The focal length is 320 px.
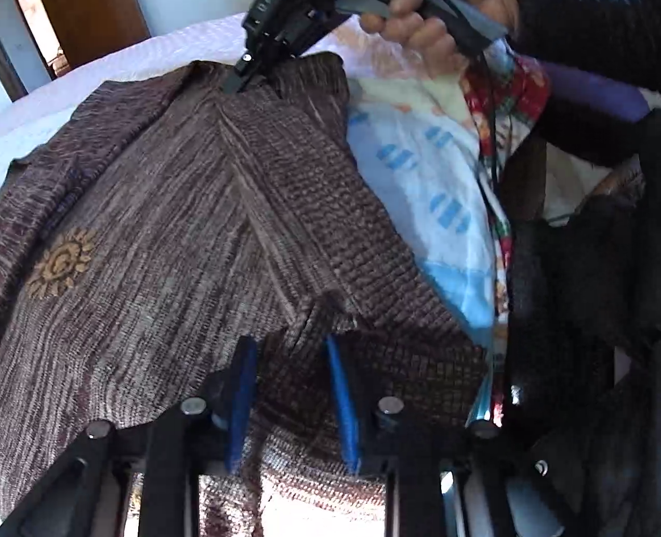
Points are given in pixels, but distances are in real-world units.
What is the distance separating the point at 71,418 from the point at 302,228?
163mm

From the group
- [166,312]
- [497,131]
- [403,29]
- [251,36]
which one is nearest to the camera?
[166,312]

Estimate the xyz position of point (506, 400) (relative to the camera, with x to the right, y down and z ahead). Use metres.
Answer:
(0.103, 0.074, 0.151)

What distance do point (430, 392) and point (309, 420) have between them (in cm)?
5.8

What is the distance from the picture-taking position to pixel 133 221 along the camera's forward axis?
6.97 inches

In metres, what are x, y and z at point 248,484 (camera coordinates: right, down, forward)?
(-0.030, 0.089, 0.105)

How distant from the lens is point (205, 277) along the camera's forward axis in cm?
15.6

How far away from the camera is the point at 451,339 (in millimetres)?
154

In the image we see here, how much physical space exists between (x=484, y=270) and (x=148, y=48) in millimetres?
763

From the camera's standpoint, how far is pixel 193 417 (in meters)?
0.074

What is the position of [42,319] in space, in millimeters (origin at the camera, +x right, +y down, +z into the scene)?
(-173, 33, 132)

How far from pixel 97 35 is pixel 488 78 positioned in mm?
2864

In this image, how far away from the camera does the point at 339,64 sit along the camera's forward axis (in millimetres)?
252

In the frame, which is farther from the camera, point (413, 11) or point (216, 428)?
point (413, 11)

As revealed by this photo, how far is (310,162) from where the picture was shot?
20.1 centimetres

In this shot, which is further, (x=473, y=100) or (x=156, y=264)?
(x=473, y=100)

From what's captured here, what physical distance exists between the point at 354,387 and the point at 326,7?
234 millimetres

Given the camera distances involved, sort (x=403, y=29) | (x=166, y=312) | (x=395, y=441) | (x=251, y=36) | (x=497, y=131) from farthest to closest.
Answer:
(x=497, y=131) > (x=251, y=36) > (x=403, y=29) > (x=166, y=312) > (x=395, y=441)

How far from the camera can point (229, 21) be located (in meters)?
0.488

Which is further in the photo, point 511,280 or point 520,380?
point 511,280

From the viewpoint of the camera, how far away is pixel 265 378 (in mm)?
128

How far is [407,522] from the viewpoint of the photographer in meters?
0.048

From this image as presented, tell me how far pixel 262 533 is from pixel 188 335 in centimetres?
9.9
